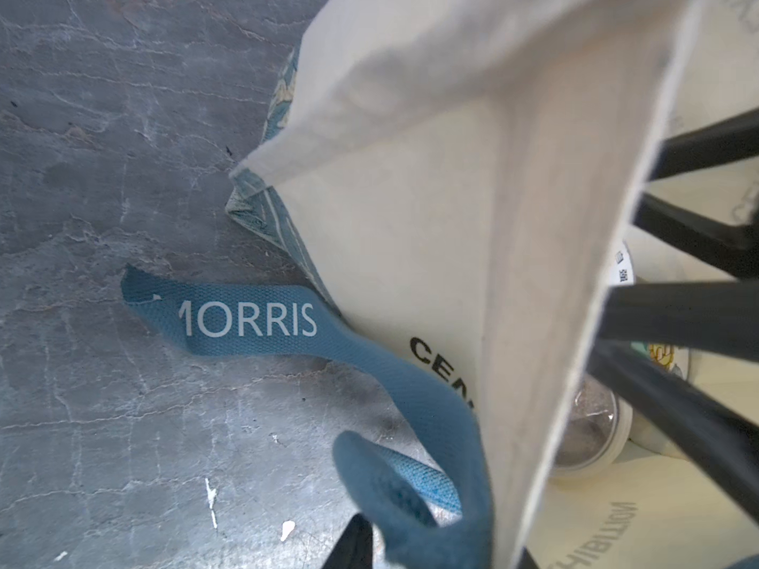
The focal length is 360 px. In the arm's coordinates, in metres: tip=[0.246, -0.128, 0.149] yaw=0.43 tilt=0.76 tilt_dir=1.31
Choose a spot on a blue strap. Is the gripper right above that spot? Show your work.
Blue strap: pixel (219, 320)
Where the gripper would land: (300, 430)
Offset right in the image ≈ -0.046 m
Offset up in the image ≈ 0.061 m
Image right, in the arm's axes = (cos(yaw), sin(yaw)) = (cos(0.43), sin(0.43)) = (0.909, 0.417)
Image up, in the arm's axes = (-sin(yaw), cos(yaw)) = (-0.417, 0.909)
Move = offset right × image right + offset up × image up = -0.046 × (0.909, 0.417) + 0.061 × (-0.417, 0.909) = (-0.067, 0.036) m
New position = tip + move = (0.246, -0.128) + (-0.067, 0.036) = (0.179, -0.092) m
Length of the move = √((-0.067)² + 0.036²) = 0.076 m
Lined up (within 0.02 m)? 0.076 ≥ 0.02, so no
